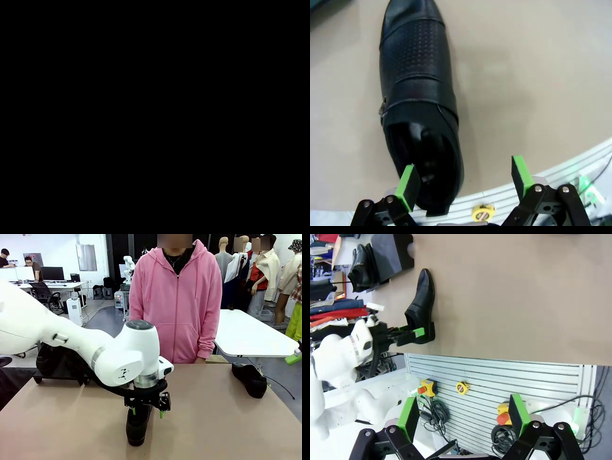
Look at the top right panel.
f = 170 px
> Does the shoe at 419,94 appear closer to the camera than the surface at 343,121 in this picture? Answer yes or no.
Yes
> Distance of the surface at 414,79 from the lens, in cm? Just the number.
14.7
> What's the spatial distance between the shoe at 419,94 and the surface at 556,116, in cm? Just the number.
20.5
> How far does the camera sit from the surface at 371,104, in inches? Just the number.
8.8
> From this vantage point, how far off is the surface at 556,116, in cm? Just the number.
23.5
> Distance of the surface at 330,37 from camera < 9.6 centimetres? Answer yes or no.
No
